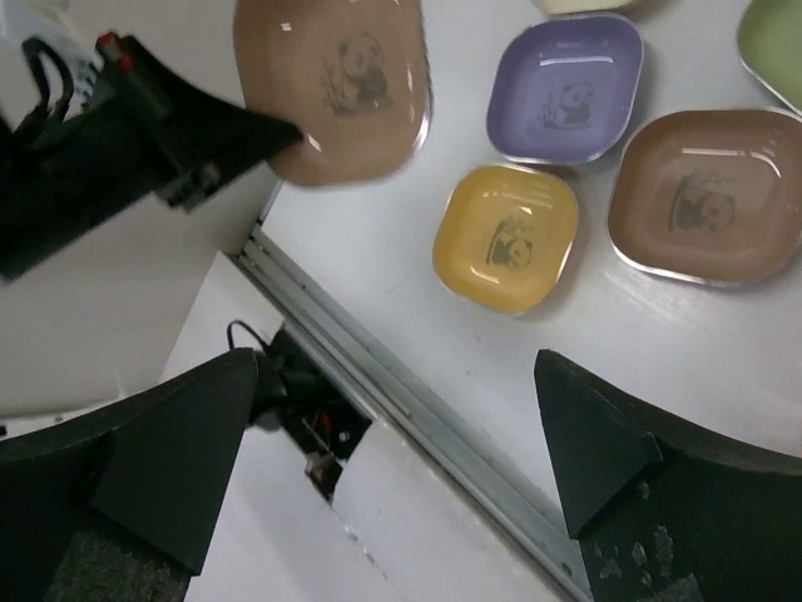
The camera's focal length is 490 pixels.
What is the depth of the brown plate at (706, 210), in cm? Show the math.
Actual span ≈ 14.3 cm
Edge pixels: (704, 112), (704, 282)
Span in the image = 282 − 112 = 170 px
Depth = focal length × actual span / span in the image = 490 × 14.3 / 170 = 41.2 cm
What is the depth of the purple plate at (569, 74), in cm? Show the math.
Actual span ≈ 14.0 cm
Edge pixels: (498, 74), (633, 101)
Span in the image = √((633 − 498)² + (101 − 74)²) = 138 px
Depth = focal length × actual span / span in the image = 490 × 14.0 / 138 = 49.7 cm
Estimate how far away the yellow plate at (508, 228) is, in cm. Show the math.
Actual span ≈ 14.5 cm
Edge pixels: (482, 304), (528, 170)
Span in the image = √((528 − 482)² + (304 − 170)²) = 142 px
Depth = focal length × actual span / span in the image = 490 × 14.5 / 142 = 50.0 cm
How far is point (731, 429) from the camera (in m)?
0.403
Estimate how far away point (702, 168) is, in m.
0.429
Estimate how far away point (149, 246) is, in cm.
70.2
